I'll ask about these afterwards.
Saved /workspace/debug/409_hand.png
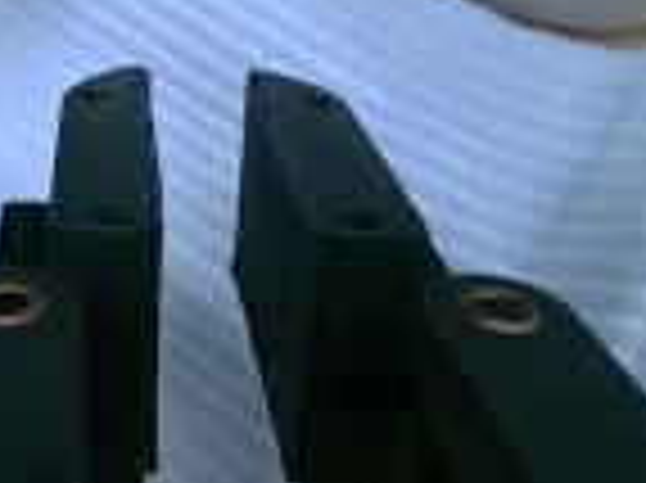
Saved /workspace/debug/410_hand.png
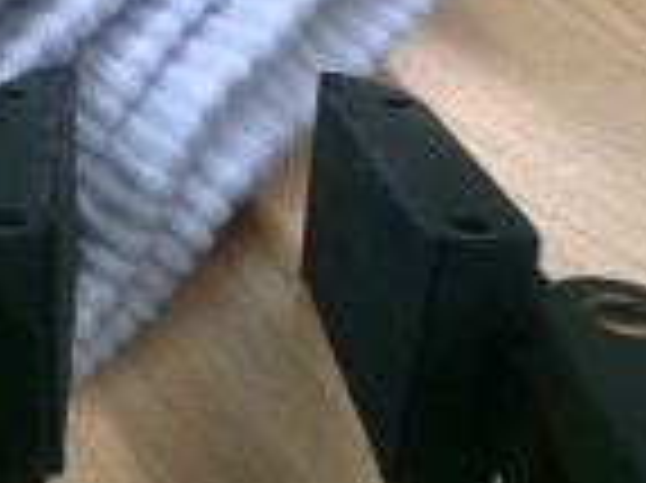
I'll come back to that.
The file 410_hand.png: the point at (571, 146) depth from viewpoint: 12.9 cm
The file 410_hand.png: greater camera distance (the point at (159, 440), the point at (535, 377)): The point at (159, 440)
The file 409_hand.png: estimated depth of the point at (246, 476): 10.5 cm
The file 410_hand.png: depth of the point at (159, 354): 11.4 cm
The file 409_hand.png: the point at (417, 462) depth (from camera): 7.8 cm
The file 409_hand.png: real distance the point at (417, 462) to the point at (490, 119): 7.4 cm
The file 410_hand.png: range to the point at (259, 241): 11.1 cm
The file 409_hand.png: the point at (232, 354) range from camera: 11.9 cm
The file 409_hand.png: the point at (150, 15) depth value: 14.4 cm
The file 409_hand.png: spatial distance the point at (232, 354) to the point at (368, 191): 4.2 cm
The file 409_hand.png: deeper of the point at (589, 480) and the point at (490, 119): The point at (490, 119)
